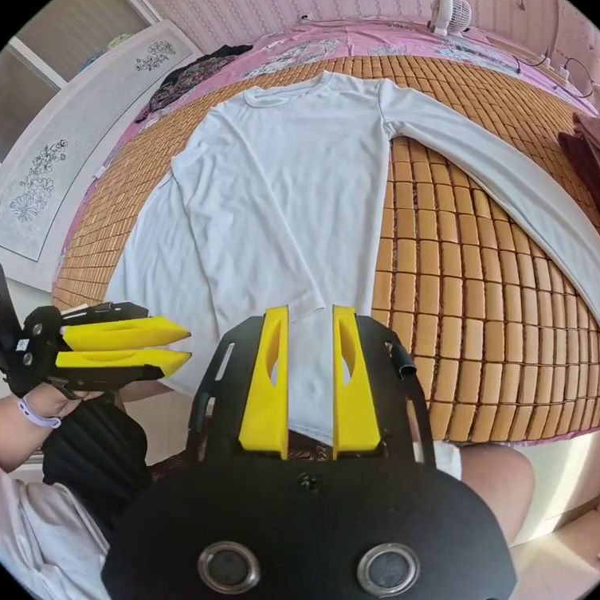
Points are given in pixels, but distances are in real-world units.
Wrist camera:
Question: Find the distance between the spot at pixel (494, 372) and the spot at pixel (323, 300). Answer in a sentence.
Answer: The distance is about 190 mm.

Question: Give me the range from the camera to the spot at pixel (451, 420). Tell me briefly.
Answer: 164 mm, roughly.

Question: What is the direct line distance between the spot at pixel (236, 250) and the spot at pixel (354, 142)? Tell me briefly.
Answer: Straight line: 237 mm.

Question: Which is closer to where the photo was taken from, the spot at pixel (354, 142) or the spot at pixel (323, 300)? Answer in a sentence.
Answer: The closer one is the spot at pixel (323, 300).

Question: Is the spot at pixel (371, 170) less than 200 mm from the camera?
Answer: No

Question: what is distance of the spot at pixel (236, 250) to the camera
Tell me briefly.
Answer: 286 mm.

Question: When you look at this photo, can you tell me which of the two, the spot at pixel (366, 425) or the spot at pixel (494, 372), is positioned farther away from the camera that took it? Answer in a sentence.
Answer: That's the spot at pixel (494, 372).

